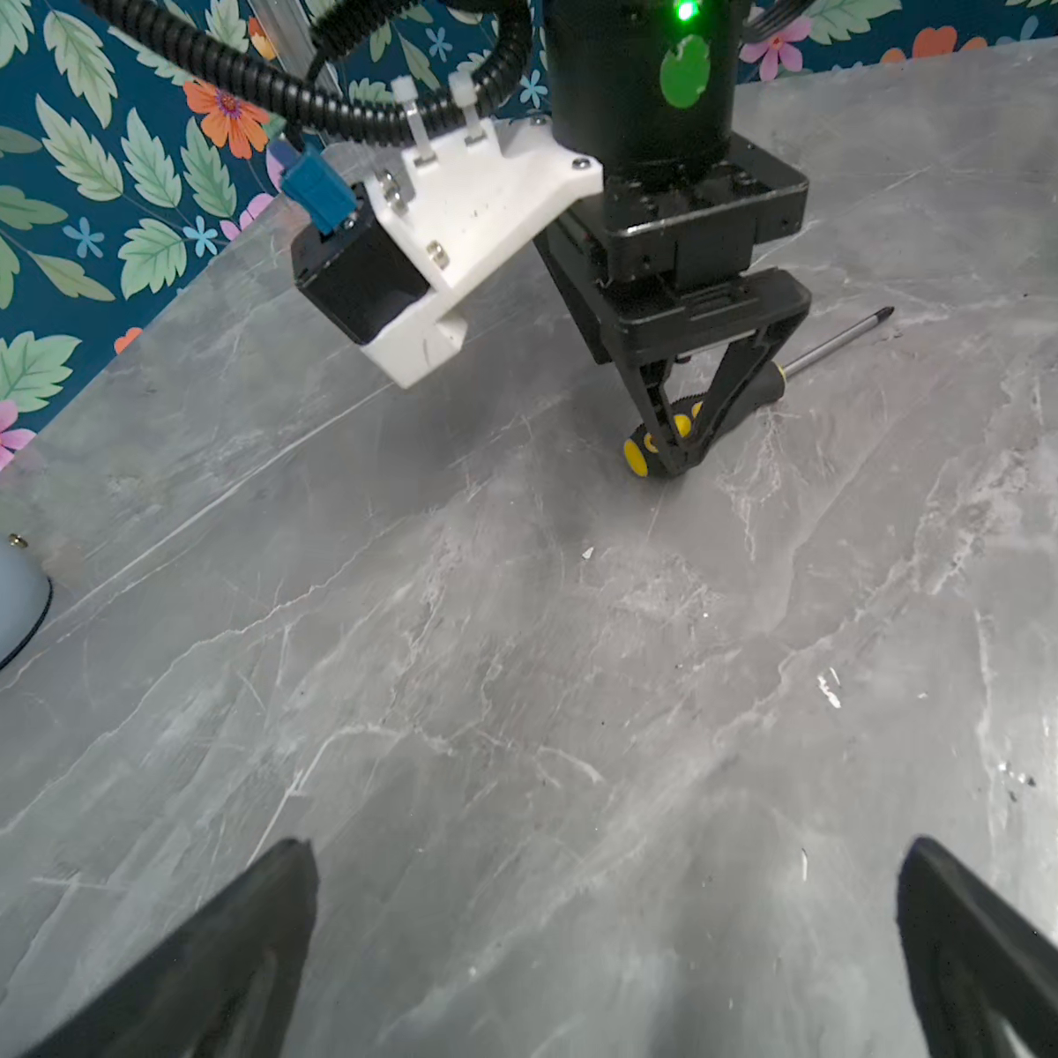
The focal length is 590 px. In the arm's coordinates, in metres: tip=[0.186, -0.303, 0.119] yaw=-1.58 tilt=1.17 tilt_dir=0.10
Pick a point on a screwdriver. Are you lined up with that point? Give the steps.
Screwdriver: at (829, 346)
Spot straight below the gripper: (698, 960)
Gap right in the image: about 0.095 m
Gap up in the image: about 0.242 m
Image right, in the arm's axes = (cos(yaw), sin(yaw)) = (cos(-1.58), sin(-1.58)) = (-0.009, -1.000)
Image up, in the arm's axes = (-sin(yaw), cos(yaw)) = (1.000, -0.009)
Move = gap right * image right + gap up * image up = 0.095 * (-0.009, -1.000) + 0.242 * (1.000, -0.009) = (0.241, -0.097) m
Goal = tip + move = (0.186, -0.303) + (0.241, -0.097) = (0.427, -0.400) m
Distance to move = sqrt(0.241^2 + (-0.097)^2) = 0.260 m
Lined up (within 0.02 m)? 0.260 >= 0.02, so no
